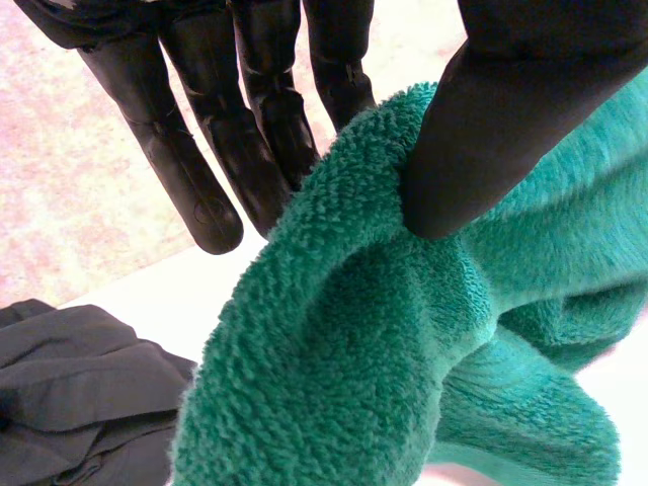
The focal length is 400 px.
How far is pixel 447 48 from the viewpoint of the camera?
0.760m

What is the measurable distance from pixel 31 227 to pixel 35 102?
0.594ft

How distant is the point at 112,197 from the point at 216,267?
220 millimetres

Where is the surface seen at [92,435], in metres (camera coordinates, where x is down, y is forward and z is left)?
(0.120, 0.249, 0.147)

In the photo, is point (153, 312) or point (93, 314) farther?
point (153, 312)

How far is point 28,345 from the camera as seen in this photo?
11.57 inches

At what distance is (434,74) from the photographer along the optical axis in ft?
2.516

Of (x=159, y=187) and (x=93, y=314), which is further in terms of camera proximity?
(x=159, y=187)

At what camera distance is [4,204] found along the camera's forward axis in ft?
1.877

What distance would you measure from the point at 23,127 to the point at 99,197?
0.437 feet

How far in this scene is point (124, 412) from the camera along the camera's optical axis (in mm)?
257

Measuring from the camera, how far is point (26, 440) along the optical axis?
23.8 centimetres

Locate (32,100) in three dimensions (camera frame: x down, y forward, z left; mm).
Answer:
(-204, 552, 409)

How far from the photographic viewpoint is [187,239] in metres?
0.684

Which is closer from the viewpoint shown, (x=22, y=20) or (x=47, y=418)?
(x=47, y=418)

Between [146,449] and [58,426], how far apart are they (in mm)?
54

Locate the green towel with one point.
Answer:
(334, 354)

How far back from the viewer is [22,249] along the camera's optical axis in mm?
596
